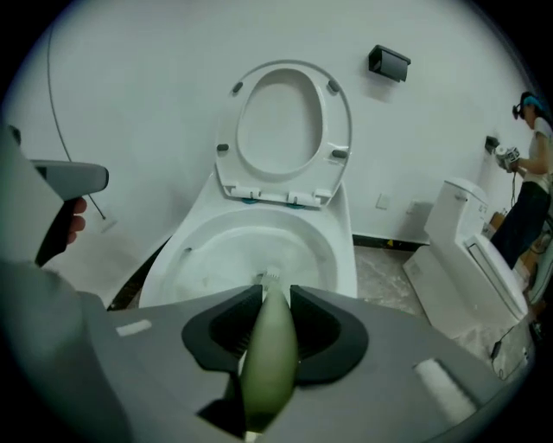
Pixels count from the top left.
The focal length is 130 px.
1. Along the viewing direction, how far away is the point at (174, 190), in millimetres?
Somewhere near 647 millimetres.
2. Please compute the straight-line distance between the raised seat at (291, 130) and the point at (308, 260). [millimetres]
roughly 329 millimetres
3. How much distance separates the camera from the point at (320, 139), in millimetres?
Looks like 271 millimetres.
4. How far is the raised seat at (291, 130) from me, looking through this camera, in millimetres?
Around 293 millimetres.
5. Determine the distance from the point at (191, 222) to the point at (258, 313). [millimetres]
That's roughly 258 millimetres.
